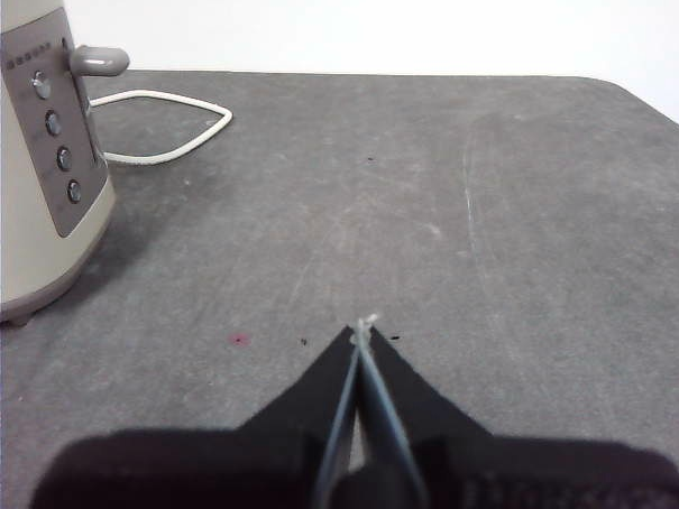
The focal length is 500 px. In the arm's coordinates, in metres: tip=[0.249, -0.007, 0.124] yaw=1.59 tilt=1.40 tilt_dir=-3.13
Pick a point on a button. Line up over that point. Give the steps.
Button: pixel (40, 82)
Spot straight below the gripper: below the image
Gap right in the image ≈ -0.170 m
Gap up in the image ≈ 0.165 m
Image right, in the arm's axes = (cos(yaw), sin(yaw)) = (cos(1.59), sin(1.59)) = (-0.019, 1.000)
Image up, in the arm's axes = (-sin(yaw), cos(yaw)) = (-1.000, -0.019)
Move = gap right × image right + gap up × image up = -0.170 × (-0.019, 1.000) + 0.165 × (-1.000, -0.019) = (-0.162, -0.173) m
Target = tip + move = (0.249, -0.007) + (-0.162, -0.173) = (0.087, -0.180) m
Distance to move = √((-0.162)² + (-0.173)²) = 0.237 m
Already lined up (within 0.02 m)? 0.237 ≥ 0.02, so no
